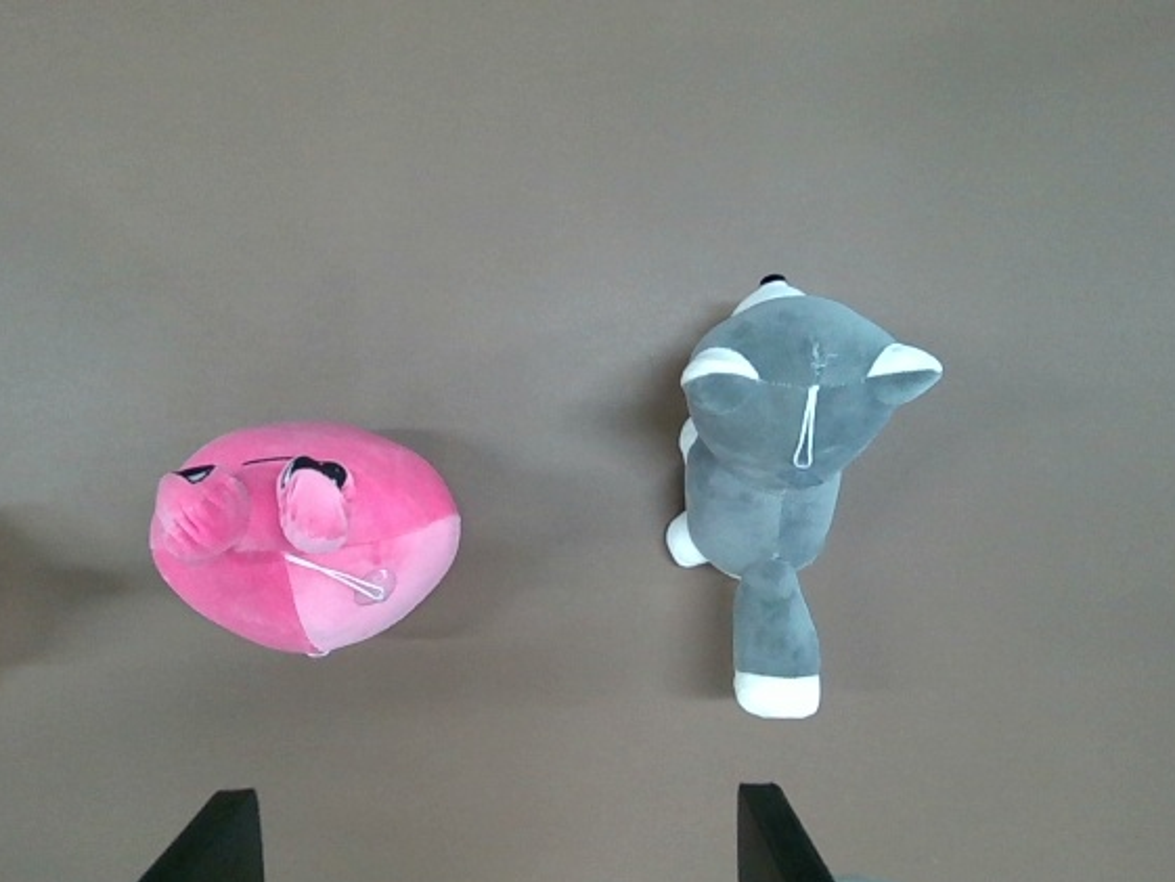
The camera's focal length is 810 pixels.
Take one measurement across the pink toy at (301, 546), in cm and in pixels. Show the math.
Actual size ≈ 14.0 cm
Opposite edges: (281, 648), (326, 424)
Size in pixels = √((326 - 281)² + (648 - 424)²) = 228 px
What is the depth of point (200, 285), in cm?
58.3
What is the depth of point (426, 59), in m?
0.570
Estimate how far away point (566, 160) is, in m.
0.576
